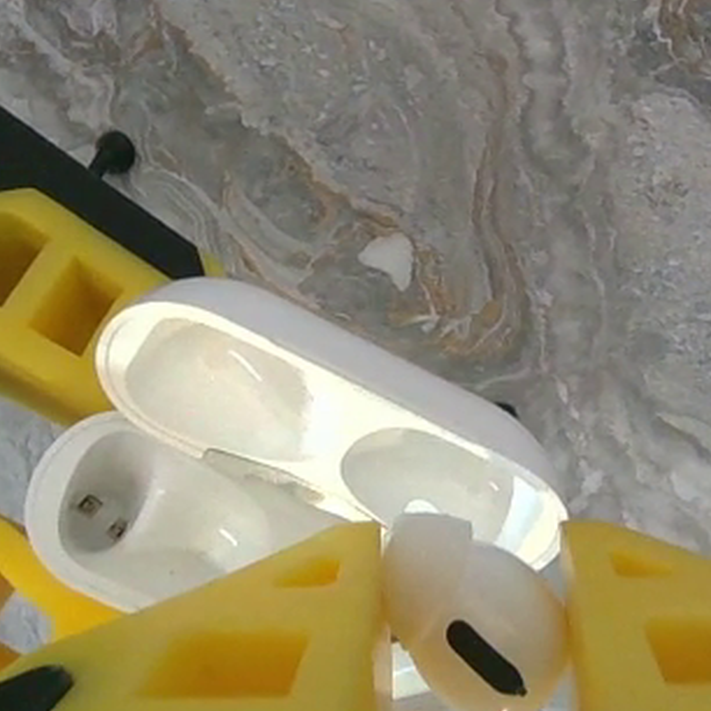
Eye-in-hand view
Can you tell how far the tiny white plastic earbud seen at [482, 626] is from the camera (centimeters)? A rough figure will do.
I'd estimate 8cm.
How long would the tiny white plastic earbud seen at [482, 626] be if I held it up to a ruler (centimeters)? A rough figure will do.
Probably 2cm.
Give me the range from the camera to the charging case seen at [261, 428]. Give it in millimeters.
The depth is 108mm.
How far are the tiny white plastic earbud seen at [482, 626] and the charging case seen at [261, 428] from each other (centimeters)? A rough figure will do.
My estimate is 4cm.
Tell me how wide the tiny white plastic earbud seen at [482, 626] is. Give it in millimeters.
I'd put it at 14mm.
